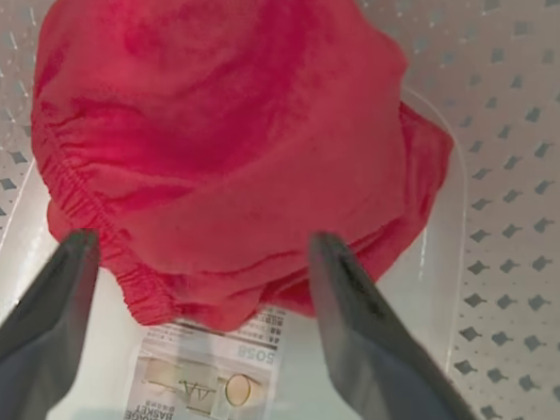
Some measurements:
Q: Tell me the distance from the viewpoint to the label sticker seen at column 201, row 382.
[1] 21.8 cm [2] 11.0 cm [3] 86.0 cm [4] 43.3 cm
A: 1
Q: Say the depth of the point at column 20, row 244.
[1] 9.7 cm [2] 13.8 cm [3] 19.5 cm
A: 3
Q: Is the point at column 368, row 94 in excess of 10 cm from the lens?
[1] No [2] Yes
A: 2
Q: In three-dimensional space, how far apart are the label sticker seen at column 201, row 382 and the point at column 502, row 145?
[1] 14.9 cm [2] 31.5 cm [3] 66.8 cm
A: 1
